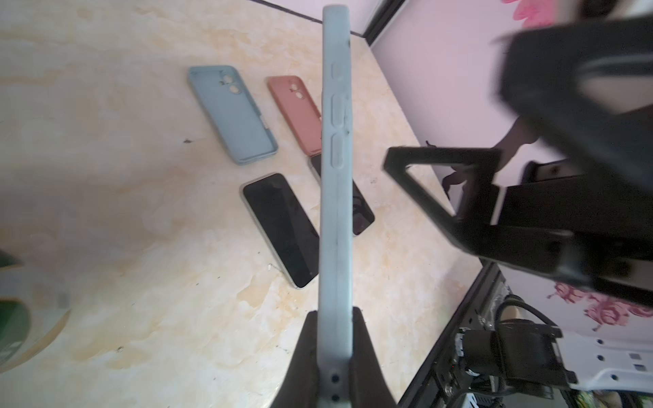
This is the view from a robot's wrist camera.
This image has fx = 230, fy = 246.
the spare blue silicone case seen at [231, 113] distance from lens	338 millimetres
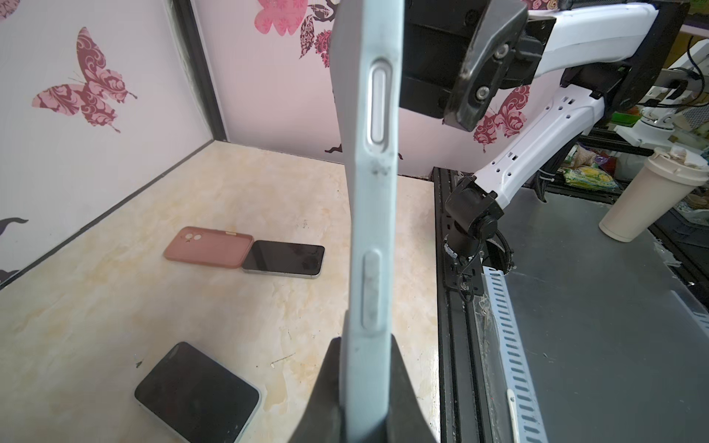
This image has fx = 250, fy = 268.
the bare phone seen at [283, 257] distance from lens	479 millimetres
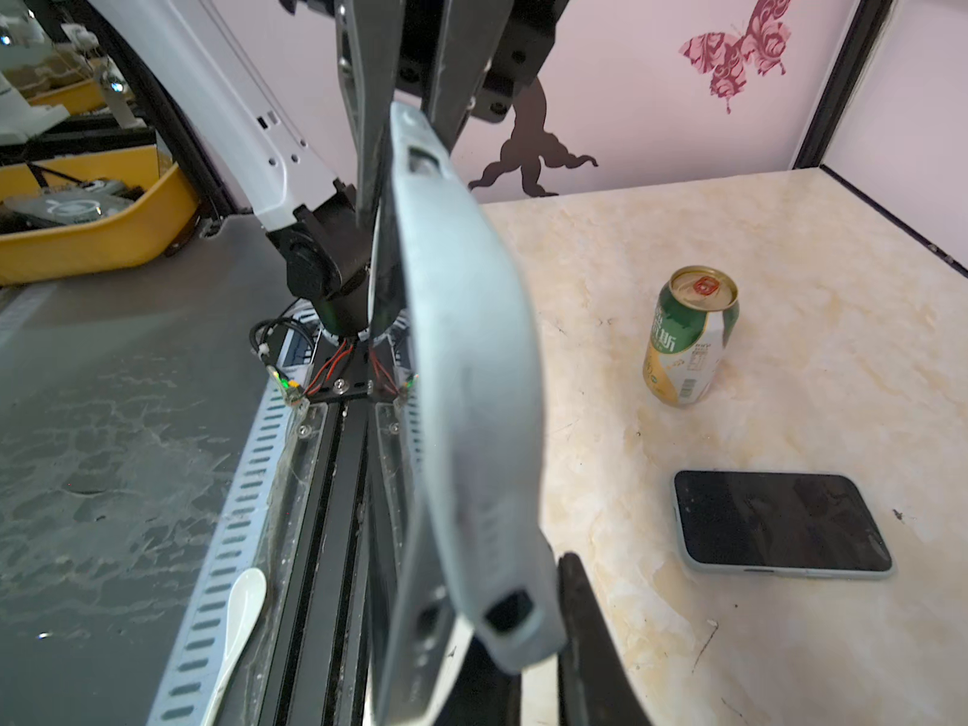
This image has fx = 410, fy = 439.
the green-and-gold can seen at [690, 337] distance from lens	330 millimetres
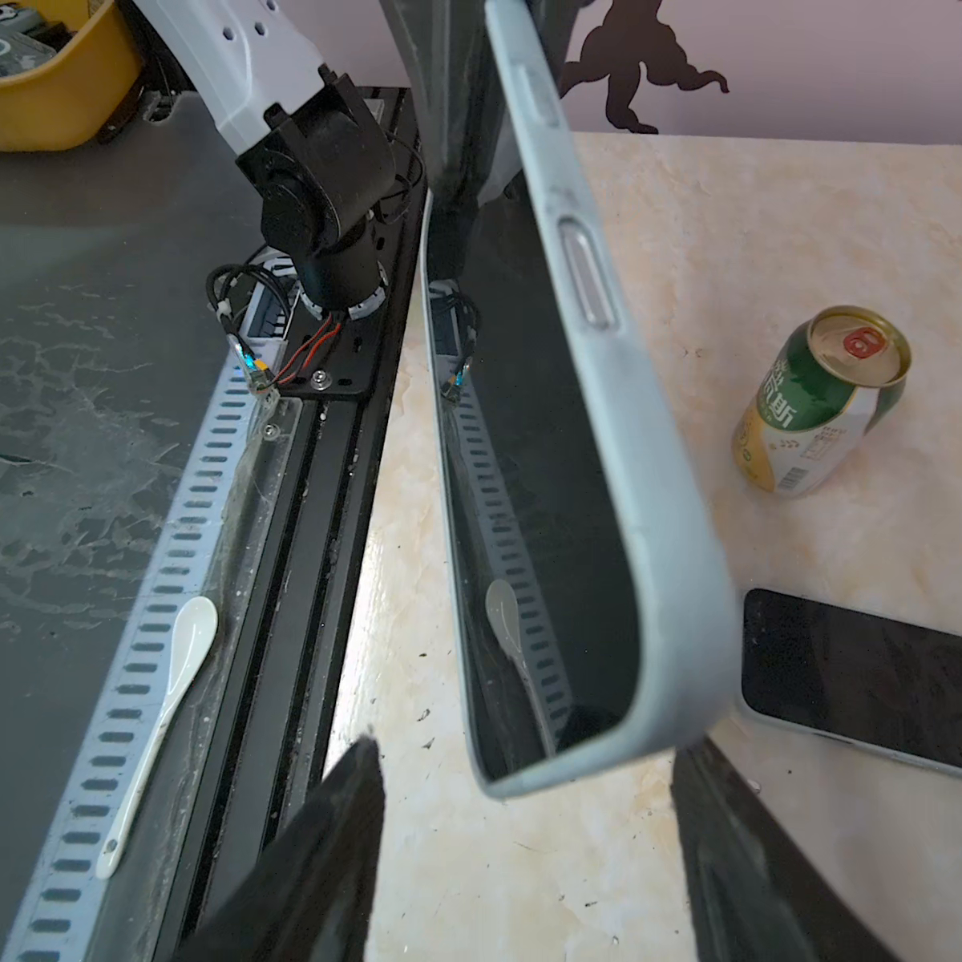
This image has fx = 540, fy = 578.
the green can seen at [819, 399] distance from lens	293 millimetres
